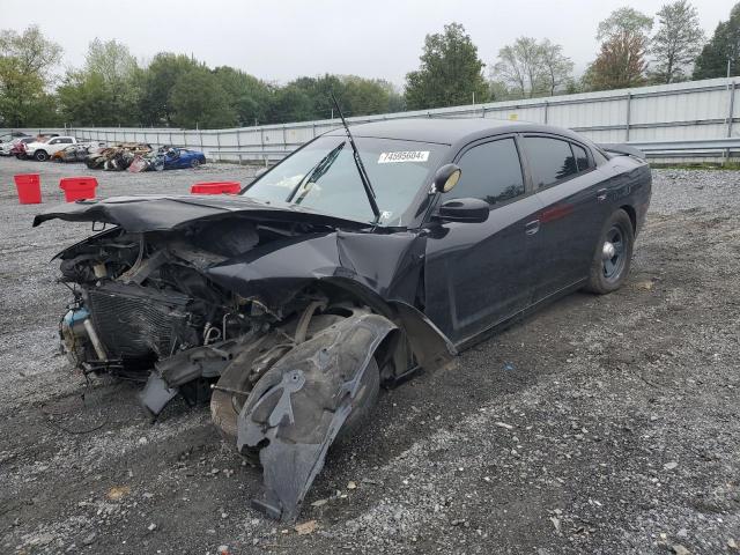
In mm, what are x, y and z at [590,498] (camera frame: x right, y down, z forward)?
(986, 991, 2615)

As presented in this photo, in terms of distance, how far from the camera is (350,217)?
3465 millimetres

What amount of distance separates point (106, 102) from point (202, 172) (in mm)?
47991

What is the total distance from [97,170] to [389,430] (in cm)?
2903

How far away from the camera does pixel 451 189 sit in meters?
3.56

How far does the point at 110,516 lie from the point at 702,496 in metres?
2.63

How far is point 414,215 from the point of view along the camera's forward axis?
3.46 m

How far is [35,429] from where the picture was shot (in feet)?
11.2

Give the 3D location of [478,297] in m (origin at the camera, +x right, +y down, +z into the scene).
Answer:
(0.69, 0.13, 3.75)

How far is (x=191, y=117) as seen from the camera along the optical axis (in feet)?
198

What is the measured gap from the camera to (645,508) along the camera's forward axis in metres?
2.54

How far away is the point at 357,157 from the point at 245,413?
5.62ft

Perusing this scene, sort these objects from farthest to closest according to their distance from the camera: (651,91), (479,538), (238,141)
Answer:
(238,141) > (651,91) > (479,538)

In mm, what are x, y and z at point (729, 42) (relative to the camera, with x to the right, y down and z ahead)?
(29790, -19524, 48500)

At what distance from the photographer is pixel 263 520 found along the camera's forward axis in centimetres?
252

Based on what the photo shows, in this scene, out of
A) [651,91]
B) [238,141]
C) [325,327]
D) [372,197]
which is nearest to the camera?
[325,327]

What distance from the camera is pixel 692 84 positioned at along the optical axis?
55.0ft

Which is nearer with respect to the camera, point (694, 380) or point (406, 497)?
point (406, 497)

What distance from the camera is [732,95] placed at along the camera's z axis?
15.8m

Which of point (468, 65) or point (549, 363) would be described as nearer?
point (549, 363)

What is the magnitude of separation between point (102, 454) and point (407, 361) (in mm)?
1709

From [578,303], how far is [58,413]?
4.21 m
